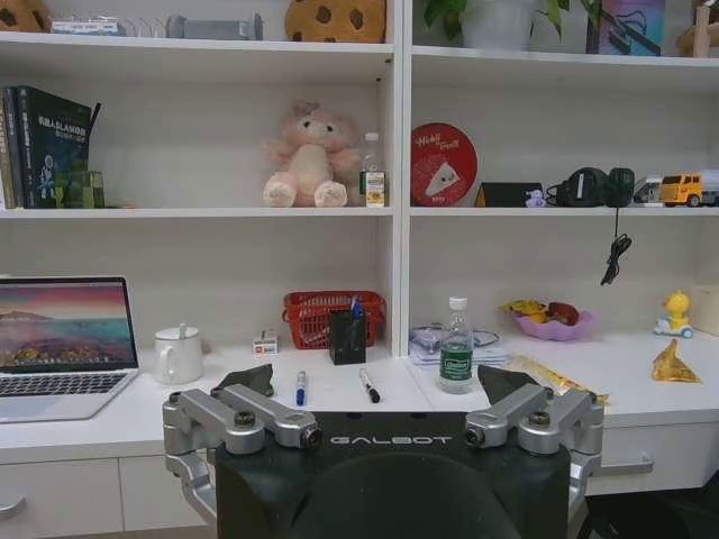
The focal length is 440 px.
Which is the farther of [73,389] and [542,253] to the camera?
[542,253]

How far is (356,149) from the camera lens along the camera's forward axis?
107.4 cm

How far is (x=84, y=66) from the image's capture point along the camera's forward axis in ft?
3.301

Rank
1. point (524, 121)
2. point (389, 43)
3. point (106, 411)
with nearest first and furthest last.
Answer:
point (106, 411) → point (389, 43) → point (524, 121)

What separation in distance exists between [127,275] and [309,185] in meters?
0.561

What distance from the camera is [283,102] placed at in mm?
1156

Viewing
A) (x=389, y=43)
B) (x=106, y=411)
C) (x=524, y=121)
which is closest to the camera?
(x=106, y=411)

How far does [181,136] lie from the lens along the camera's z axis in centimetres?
114.3

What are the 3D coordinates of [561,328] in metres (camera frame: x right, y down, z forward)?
(0.526, 0.143, 1.119)

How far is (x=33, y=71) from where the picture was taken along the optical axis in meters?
1.034

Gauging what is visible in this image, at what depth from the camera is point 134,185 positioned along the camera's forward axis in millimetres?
1148

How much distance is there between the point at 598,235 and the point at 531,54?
0.592m

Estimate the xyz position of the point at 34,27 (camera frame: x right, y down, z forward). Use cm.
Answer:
(-73.4, -56.2, 100.3)

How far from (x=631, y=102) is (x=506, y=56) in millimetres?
544

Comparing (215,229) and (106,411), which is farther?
(215,229)

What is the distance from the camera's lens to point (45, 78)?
1076 millimetres

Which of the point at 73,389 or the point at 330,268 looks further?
the point at 330,268

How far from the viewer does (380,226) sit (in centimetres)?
116.7

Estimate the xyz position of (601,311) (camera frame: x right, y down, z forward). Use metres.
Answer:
(0.752, 0.119, 1.335)

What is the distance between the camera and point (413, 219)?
1.239m

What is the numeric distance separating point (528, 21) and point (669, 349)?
77.9cm

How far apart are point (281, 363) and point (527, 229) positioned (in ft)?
2.604

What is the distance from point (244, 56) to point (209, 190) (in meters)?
0.365
